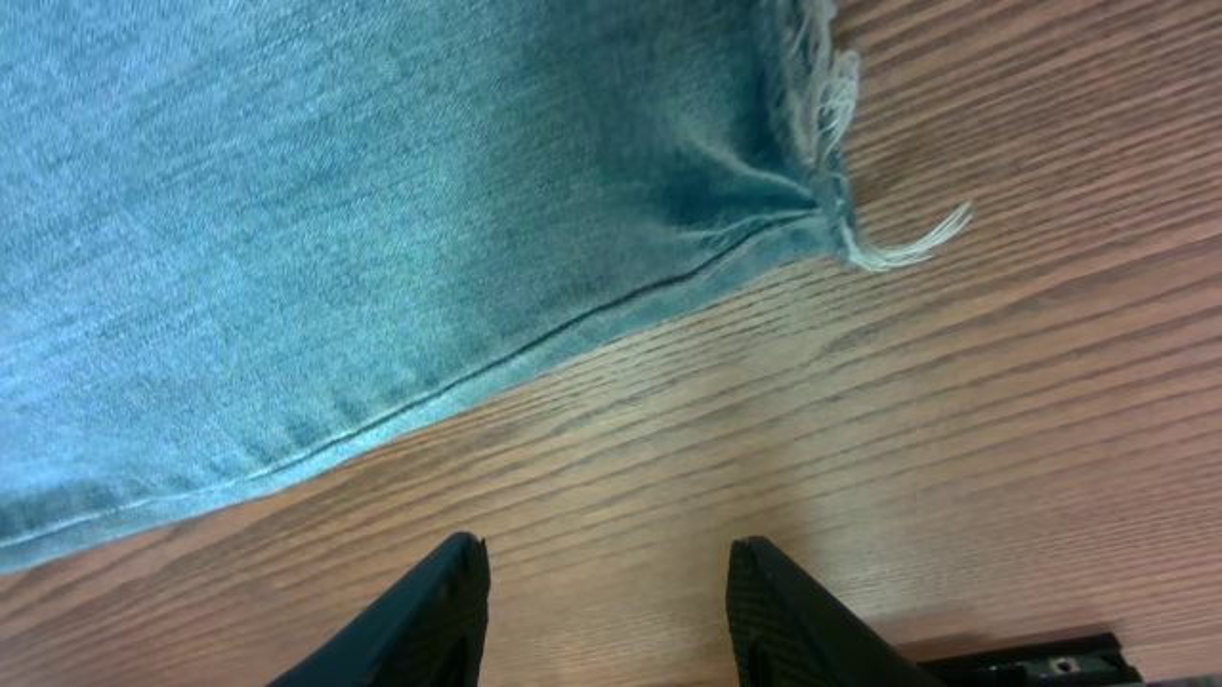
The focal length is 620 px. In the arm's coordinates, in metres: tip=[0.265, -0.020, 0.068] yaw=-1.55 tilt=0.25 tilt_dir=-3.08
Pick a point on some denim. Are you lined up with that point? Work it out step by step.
Denim: at (358, 201)
Spot straight below the gripper: (604, 294)
Error right in the picture ≈ -0.055 m
Error up in the picture ≈ 0.024 m
Picture right, in the arm's axes = (cos(yaw), sin(yaw)) = (cos(-1.55), sin(-1.55)) = (0.021, -1.000)
Picture up, in the arm's axes = (-sin(yaw), cos(yaw)) = (1.000, 0.021)
Move = error right × picture right + error up × picture up = -0.055 × (0.021, -1.000) + 0.024 × (1.000, 0.021) = (0.023, 0.056) m
Target = tip + move = (0.265, -0.020) + (0.023, 0.056) = (0.288, 0.036) m
Distance to move = √(0.023² + 0.056²) = 0.061 m
Lined up (within 0.02 m)? 0.061 ≥ 0.02, so no
